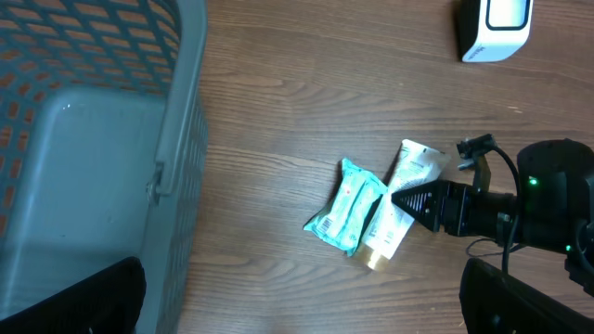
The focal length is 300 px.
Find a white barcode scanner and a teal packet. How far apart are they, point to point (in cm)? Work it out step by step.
White barcode scanner: pixel (494, 19), depth ≈ 46.7 cm
Teal packet: pixel (337, 223), depth ≈ 44.2 cm
Gap across the image ≈ 40.0 cm
Depth gap = 46.7 - 44.2 = 2.5 cm
Distance = √(gap across the image² + depth gap²) = √(40.0² + 2.5²) = 40.1 cm
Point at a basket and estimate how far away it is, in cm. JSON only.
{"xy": [104, 123], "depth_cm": 44.9}
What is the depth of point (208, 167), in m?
0.462
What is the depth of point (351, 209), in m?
0.446
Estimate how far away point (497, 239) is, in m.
0.345
